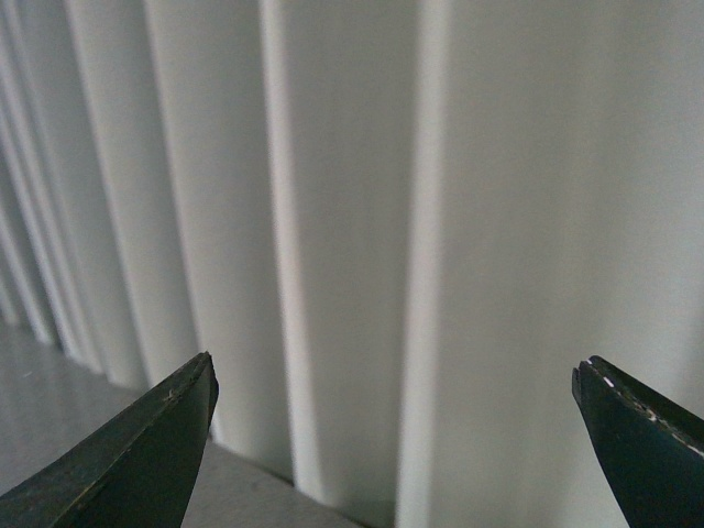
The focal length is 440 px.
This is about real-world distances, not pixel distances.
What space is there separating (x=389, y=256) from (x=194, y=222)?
0.715ft

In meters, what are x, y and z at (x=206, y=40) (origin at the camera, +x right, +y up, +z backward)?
(-0.132, 0.207, -0.392)

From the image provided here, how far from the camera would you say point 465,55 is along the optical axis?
290 millimetres

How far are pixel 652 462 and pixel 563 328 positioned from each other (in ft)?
0.97

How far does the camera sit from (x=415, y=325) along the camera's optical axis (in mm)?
359

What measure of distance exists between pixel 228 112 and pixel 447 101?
21.7 centimetres

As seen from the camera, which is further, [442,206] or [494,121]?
[442,206]

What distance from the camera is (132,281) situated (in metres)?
0.59

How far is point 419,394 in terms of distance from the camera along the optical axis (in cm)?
38.0

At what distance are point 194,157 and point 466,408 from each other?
1.167 feet

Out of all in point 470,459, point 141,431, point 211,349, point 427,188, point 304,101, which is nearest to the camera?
point 141,431

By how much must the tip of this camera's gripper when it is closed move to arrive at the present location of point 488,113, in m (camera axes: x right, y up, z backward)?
(0.086, 0.130, -0.200)

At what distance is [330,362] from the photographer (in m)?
0.47

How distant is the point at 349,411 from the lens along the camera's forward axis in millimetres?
498

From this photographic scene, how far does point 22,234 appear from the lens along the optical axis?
0.79 meters

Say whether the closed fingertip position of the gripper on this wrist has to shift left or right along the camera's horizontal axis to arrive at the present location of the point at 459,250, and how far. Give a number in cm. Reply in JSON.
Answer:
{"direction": "right", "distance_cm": 7.3}

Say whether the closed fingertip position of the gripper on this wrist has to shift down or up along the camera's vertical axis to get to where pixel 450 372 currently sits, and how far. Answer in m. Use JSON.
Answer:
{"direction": "down", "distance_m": 0.064}

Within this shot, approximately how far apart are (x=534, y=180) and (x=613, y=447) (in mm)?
261

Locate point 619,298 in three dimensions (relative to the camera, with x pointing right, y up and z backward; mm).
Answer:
(185, -20, -300)

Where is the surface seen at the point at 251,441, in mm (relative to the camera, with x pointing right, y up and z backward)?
(-145, -247, -626)

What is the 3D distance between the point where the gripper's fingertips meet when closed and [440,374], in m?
0.28

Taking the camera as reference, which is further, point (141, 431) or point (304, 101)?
point (304, 101)

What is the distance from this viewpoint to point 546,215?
1.055ft

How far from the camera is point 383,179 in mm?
376

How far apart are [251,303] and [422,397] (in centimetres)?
23.9

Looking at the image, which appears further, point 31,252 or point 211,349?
point 31,252

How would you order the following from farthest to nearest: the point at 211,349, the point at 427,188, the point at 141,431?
the point at 211,349
the point at 427,188
the point at 141,431
